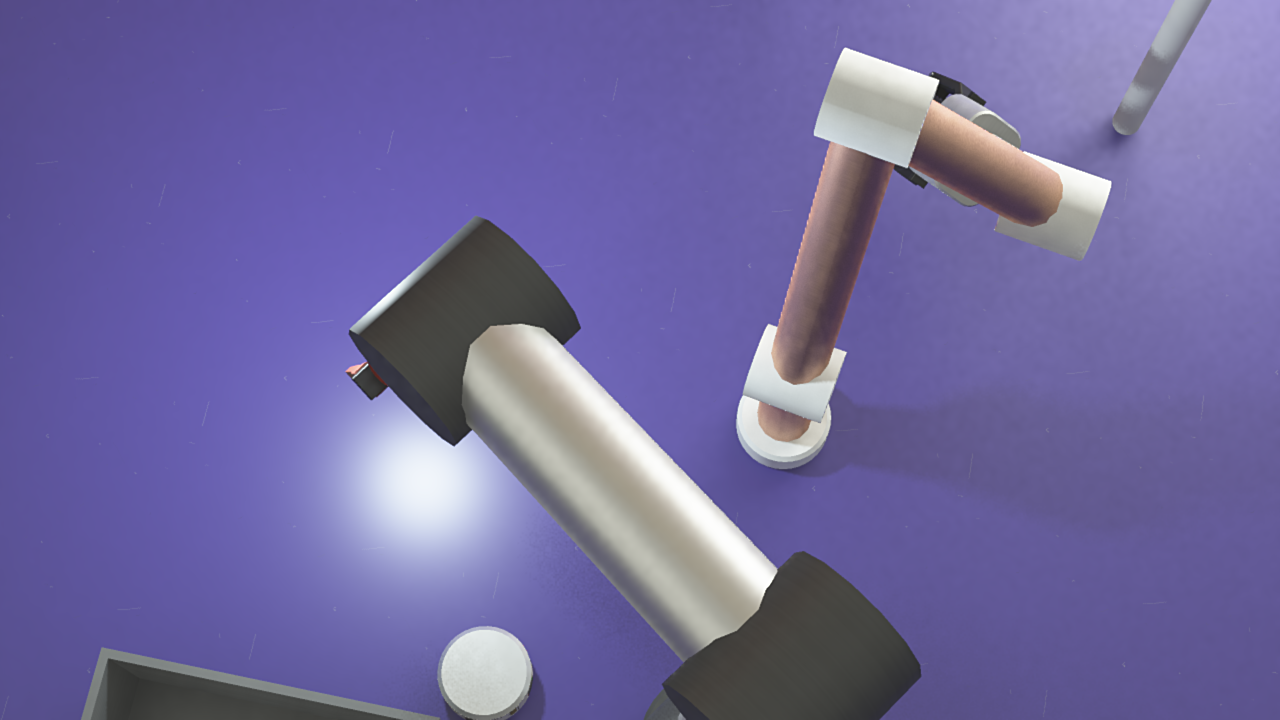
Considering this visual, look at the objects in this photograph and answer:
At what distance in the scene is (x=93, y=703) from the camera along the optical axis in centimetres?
176.2

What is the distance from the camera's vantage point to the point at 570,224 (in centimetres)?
202.0

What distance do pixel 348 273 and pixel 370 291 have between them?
2.9 centimetres

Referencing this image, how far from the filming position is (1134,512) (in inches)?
76.09

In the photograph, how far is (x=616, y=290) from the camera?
1.999 m

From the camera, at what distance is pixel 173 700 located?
187.9cm

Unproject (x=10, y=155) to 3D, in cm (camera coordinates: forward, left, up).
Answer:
(204.3, 62.6, 20.3)

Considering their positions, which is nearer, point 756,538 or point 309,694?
point 309,694

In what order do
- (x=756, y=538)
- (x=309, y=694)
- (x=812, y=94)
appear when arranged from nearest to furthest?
1. (x=309, y=694)
2. (x=756, y=538)
3. (x=812, y=94)

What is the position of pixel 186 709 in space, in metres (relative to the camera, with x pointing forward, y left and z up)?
(1.877, 0.414, -0.319)

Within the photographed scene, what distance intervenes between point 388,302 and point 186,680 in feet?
1.884

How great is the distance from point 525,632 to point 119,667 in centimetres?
36.4

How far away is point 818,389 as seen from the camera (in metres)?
1.762

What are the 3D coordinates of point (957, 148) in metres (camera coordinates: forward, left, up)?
(1.522, -0.235, 0.157)

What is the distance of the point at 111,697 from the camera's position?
1807 millimetres

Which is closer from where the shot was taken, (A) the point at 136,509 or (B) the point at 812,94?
(A) the point at 136,509

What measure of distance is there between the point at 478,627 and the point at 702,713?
670mm

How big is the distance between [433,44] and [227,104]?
21.5cm

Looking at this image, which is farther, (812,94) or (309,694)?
(812,94)

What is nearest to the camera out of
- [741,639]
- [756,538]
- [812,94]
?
[741,639]

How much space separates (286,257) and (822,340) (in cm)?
58.8

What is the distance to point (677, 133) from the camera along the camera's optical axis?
2048 mm

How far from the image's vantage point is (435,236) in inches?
79.39
